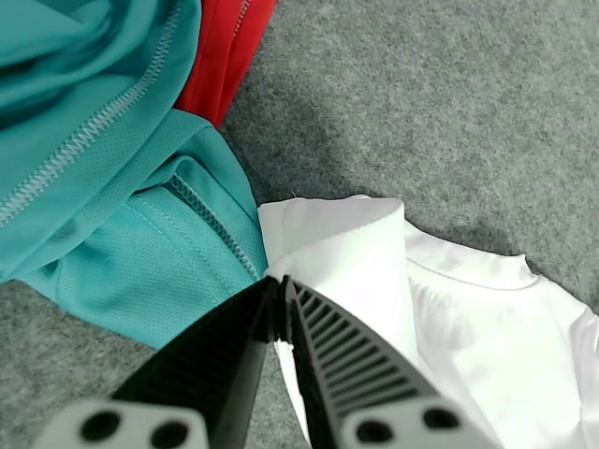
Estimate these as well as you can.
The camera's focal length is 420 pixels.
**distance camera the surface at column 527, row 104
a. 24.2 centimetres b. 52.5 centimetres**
a. 24.2 centimetres

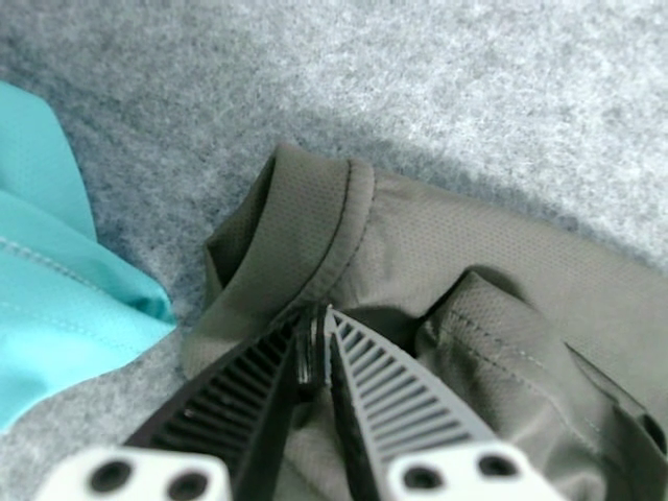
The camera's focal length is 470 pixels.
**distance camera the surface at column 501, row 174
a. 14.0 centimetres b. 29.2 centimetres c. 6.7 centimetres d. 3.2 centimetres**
a. 14.0 centimetres

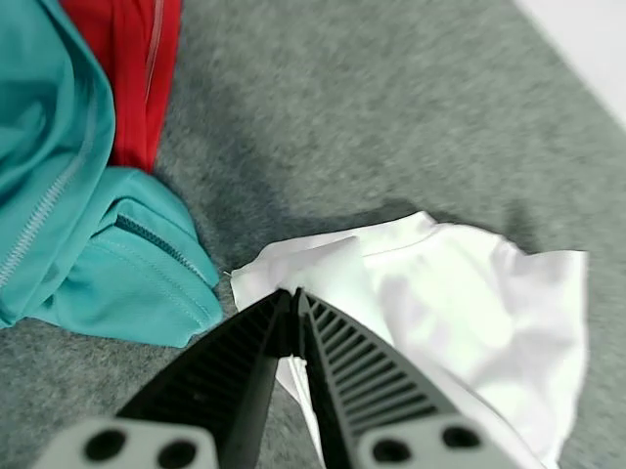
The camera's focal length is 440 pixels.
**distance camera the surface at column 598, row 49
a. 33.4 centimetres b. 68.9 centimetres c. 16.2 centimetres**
a. 33.4 centimetres

